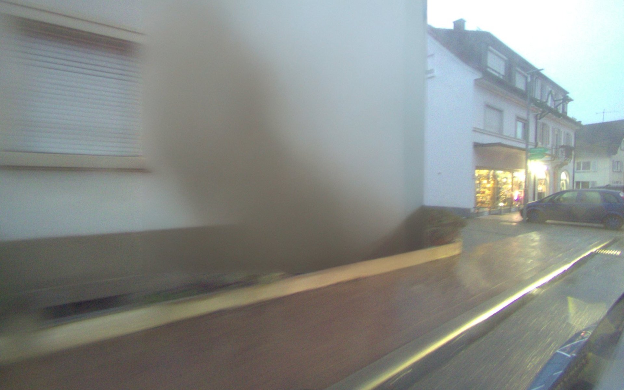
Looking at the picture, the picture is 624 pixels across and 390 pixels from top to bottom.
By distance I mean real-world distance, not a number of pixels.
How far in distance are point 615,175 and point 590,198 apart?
117 feet

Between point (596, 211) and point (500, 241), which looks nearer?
point (500, 241)

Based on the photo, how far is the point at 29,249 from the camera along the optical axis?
10.5 feet

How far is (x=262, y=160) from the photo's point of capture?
484 cm

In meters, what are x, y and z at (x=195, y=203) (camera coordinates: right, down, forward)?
(-1.45, 0.15, 4.13)

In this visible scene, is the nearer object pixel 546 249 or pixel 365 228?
pixel 365 228

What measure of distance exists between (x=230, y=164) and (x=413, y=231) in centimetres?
472

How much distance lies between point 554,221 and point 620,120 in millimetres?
39810

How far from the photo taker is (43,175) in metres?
3.28

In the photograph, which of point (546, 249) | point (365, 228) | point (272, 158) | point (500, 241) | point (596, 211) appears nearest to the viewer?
point (272, 158)

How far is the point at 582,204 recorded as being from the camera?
44.9 ft

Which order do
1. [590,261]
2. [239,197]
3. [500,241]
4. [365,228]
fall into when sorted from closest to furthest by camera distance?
[239,197] < [365,228] < [590,261] < [500,241]

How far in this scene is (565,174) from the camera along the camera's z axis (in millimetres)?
28964

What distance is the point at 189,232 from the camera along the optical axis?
395 centimetres

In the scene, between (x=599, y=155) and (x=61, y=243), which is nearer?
(x=61, y=243)

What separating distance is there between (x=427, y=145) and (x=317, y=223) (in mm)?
15032

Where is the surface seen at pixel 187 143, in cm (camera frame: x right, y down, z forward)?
(-152, -58, 407)

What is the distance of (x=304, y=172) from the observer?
5.03 meters

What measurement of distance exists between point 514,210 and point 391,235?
17828 millimetres

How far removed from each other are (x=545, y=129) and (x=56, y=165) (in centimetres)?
2992

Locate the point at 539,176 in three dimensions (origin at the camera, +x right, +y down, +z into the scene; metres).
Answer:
(16.34, -0.97, 22.82)

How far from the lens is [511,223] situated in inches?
540

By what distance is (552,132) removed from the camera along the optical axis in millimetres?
24751
